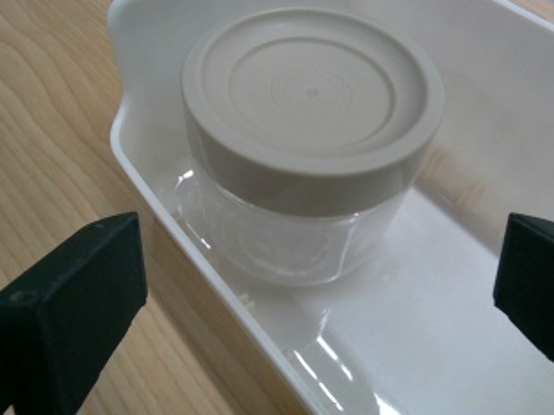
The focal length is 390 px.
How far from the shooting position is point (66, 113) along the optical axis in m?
0.230

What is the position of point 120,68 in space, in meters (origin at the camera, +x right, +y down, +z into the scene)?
(-0.058, -0.052, 0.145)

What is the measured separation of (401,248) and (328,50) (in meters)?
0.100

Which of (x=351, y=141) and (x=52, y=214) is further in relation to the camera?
(x=52, y=214)

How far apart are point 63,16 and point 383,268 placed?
0.285m

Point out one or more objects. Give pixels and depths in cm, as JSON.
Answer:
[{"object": "white plastic bin", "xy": [531, 100], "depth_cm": 15.3}, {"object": "beige screw lid", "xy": [312, 95], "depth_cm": 12.0}]

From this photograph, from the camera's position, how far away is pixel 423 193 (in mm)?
203

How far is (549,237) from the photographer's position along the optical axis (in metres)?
0.075

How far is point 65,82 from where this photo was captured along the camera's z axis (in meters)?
0.244

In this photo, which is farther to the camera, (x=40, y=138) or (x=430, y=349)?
(x=40, y=138)

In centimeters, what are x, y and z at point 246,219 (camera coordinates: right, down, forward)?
(-1.0, 0.4, 12.8)

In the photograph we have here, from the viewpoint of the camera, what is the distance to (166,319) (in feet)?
0.538

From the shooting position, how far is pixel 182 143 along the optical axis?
0.193 metres

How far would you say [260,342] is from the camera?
0.110 m

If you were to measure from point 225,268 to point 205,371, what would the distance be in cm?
4.4

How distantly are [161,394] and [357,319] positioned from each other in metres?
0.084

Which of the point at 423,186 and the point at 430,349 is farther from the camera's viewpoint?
the point at 423,186

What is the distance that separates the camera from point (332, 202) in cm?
10.3
